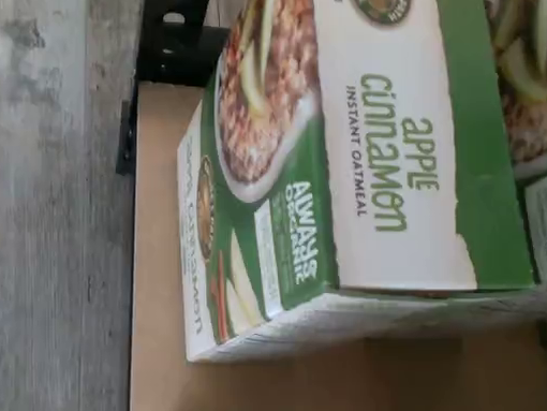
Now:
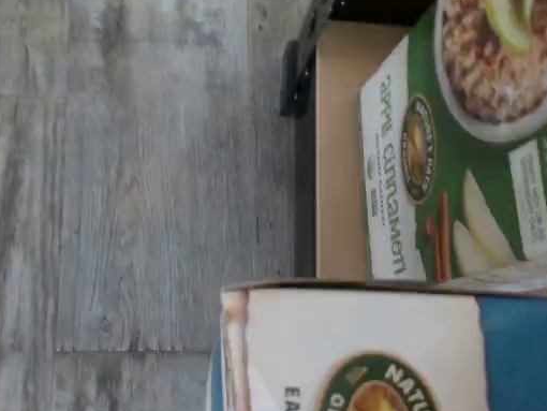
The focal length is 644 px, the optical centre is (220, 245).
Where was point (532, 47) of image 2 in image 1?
[265, 111]
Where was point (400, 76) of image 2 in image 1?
[197, 137]
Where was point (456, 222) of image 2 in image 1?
[227, 281]
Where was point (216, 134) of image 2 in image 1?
[47, 192]
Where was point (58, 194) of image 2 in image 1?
out of view
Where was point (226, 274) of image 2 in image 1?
[53, 335]
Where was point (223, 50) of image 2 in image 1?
[59, 109]
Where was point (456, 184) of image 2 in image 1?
[227, 242]
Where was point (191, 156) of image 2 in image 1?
[20, 213]
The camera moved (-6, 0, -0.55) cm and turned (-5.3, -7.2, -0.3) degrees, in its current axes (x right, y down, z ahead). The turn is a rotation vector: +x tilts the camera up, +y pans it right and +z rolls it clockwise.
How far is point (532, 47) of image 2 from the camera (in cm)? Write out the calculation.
Same point in image 1: (265, 111)
Lens distortion: small
With the camera's turn undone = (265, 111) rotated by (5.3, 7.2, 0.3) degrees = (351, 45)
Parallax in x = 351 - 532 = -181 px
Pixels from centre = 351 - 220 = 131 px
Depth = (focal length * move right - pixels from centre * move ahead) / parallax = (644 * (-6) - 131 * (-0.55)) / (-181) = (-3864 - (-72.05)) / (-181) = -3791.95 / (-181) = 20.9 cm
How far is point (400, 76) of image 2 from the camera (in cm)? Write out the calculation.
Same point in image 1: (197, 137)
Lens distortion: small
With the camera's turn undone = (197, 137) rotated by (5.3, 7.2, 0.3) degrees = (279, 74)
Parallax in x = 279 - 400 = -121 px
Pixels from centre = 279 - 220 = 59 px
Depth = (focal length * move right - pixels from centre * move ahead) / parallax = (644 * (-6) - 59 * (-0.55)) / (-121) = (-3864 - (-32.45)) / (-121) = -3831.55 / (-121) = 31.7 cm
